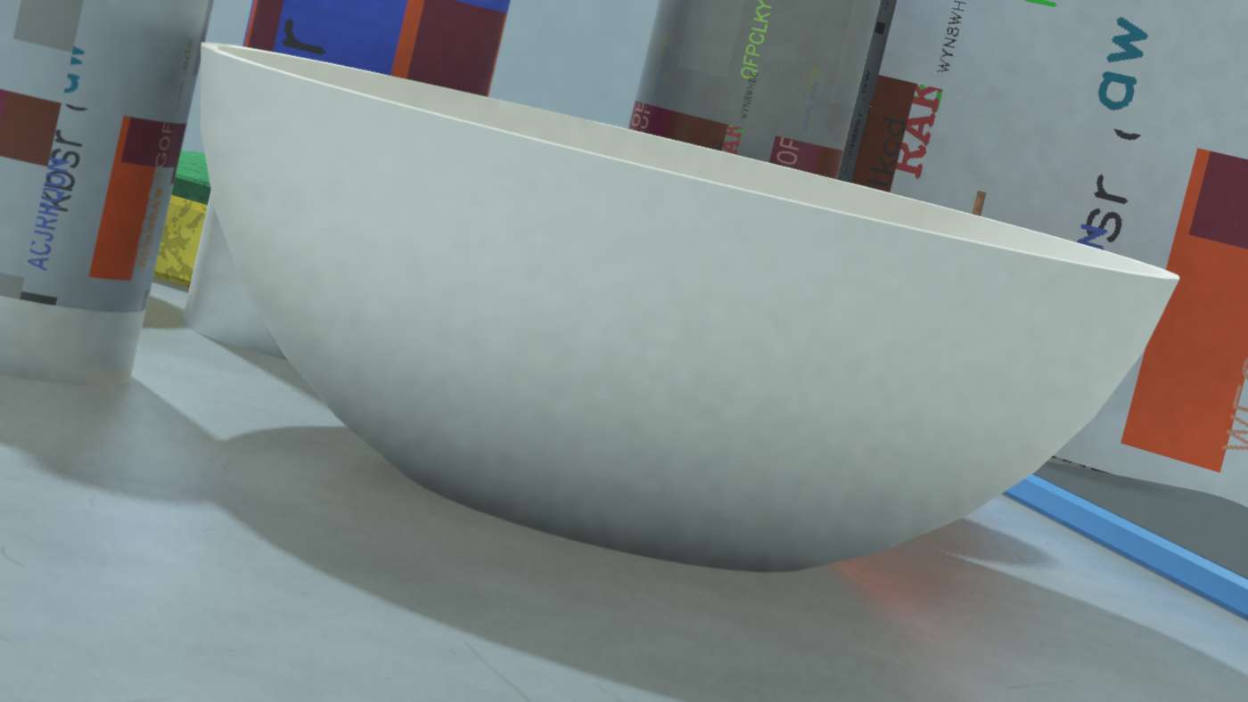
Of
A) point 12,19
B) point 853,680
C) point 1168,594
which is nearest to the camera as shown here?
point 853,680

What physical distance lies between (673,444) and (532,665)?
7.6 centimetres

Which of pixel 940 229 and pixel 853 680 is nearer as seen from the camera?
pixel 853 680

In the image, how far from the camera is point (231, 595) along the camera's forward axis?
38.3 centimetres

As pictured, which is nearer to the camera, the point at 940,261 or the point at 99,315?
the point at 940,261

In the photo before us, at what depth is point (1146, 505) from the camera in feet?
2.214

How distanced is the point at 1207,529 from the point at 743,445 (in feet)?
0.786

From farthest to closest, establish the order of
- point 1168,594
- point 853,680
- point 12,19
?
point 1168,594 → point 12,19 → point 853,680

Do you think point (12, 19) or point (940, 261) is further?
point (12, 19)

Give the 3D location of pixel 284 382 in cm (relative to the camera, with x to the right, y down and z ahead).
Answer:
(-7.5, 0.7, 59.4)

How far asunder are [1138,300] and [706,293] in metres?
0.089

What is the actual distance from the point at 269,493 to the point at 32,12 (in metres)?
0.111

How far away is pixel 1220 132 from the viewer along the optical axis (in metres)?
0.781

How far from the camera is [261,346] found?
63.0 cm

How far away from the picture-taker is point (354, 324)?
46.3 cm

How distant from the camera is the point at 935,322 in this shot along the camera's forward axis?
44.3 centimetres

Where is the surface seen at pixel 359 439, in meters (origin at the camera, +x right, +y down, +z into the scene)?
(-0.053, 0.018, 0.543)

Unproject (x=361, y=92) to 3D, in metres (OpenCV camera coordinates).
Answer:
(-0.056, -0.056, 0.579)

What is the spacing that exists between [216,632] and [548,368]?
0.101 meters

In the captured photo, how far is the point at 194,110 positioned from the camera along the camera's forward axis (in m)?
4.306

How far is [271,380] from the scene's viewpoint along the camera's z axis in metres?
0.592

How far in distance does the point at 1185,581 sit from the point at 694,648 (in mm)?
218

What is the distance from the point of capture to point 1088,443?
0.800 meters
